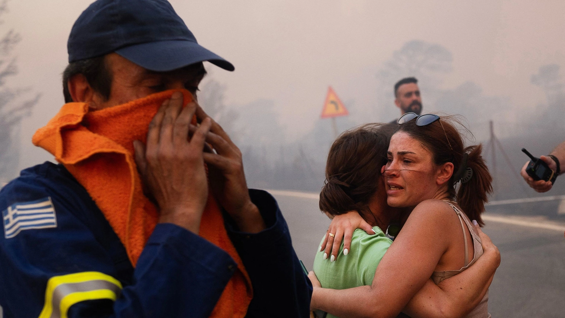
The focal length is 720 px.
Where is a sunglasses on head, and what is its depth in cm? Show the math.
Pixel: (423, 121)
Opposite edges: (404, 114), (447, 134)
Size in the image = sqrt((447 - 404)**2 + (134 - 114)**2) = 47 px
True size ~ 12.6 cm
Depth = focal length * true size / size in the image = 720 * 12.6 / 47 = 193.0 cm
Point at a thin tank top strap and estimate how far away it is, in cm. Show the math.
Pixel: (463, 231)
Opposite edges: (448, 201), (468, 264)
Size in the image = sqrt((468 - 448)**2 + (264 - 201)**2) = 66 px
True size ~ 16.0 cm
Depth = focal length * true size / size in the image = 720 * 16.0 / 66 = 174.5 cm
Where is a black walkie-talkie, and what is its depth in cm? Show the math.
Pixel: (539, 169)
Opposite edges: (522, 151), (554, 182)
Size in the image = sqrt((554 - 522)**2 + (182 - 151)**2) = 45 px
True size ~ 15.7 cm
Depth = focal length * true size / size in the image = 720 * 15.7 / 45 = 251.2 cm
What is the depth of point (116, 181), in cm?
131.2
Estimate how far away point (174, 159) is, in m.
1.295
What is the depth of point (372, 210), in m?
1.992
